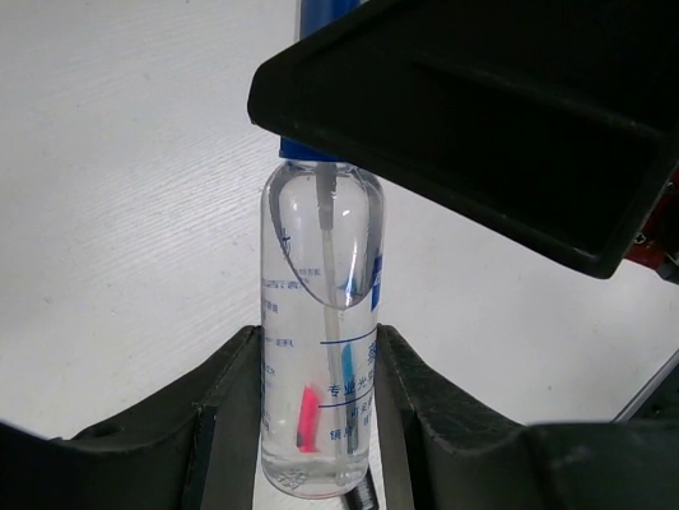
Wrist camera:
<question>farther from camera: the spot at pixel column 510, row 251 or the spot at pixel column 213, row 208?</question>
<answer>the spot at pixel column 510, row 251</answer>
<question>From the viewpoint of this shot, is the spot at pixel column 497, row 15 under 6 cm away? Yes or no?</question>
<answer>no</answer>
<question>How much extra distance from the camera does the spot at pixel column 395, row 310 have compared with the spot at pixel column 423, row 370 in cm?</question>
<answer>32.9 cm</answer>
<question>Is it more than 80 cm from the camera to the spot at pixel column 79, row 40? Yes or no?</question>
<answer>no</answer>
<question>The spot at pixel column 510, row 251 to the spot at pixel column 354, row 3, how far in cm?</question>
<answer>42.4 cm</answer>
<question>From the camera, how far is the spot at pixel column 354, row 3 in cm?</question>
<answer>11.1 cm</answer>
